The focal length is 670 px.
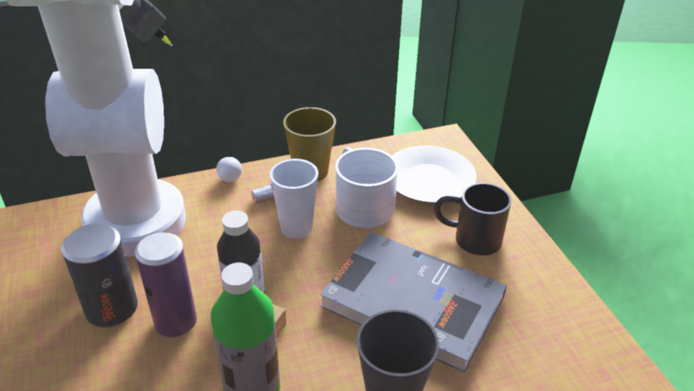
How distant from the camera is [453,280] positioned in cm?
87.3

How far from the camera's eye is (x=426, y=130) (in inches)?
46.60

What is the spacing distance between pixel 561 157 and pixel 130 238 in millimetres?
1673

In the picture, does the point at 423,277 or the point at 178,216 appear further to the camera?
the point at 178,216

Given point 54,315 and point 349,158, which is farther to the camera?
point 349,158

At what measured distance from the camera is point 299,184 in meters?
0.964

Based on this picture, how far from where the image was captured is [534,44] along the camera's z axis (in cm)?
189.8

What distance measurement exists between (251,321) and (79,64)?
36.1 cm

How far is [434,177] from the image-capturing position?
42.28 inches

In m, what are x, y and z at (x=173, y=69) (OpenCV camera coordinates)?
(-0.335, -0.242, 1.286)

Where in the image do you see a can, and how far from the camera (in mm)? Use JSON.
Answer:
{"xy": [166, 283], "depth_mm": 762}

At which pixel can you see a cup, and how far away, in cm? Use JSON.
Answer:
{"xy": [397, 351], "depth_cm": 77.1}

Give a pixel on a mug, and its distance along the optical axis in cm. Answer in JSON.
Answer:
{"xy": [476, 223], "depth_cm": 91.0}

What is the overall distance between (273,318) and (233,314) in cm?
4.8

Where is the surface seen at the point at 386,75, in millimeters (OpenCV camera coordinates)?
(85, -261, 1453)

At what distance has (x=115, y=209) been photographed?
2.995 ft

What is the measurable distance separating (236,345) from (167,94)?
0.769 meters

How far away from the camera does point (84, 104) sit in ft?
2.635

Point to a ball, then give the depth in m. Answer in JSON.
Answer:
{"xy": [229, 170], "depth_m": 1.037}

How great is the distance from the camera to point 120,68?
2.608ft

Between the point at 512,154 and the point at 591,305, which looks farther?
the point at 512,154
